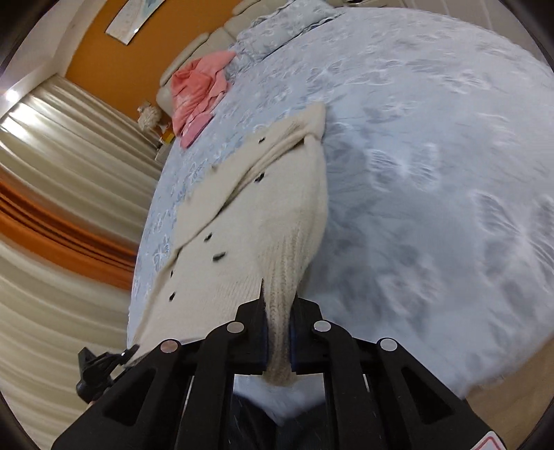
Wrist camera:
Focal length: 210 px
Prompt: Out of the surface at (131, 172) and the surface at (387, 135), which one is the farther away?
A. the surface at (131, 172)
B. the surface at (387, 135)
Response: A

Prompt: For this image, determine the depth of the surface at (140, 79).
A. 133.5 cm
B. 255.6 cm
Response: A

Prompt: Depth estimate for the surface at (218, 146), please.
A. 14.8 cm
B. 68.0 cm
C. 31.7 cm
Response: B

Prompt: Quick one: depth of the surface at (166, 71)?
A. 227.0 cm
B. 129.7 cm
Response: B

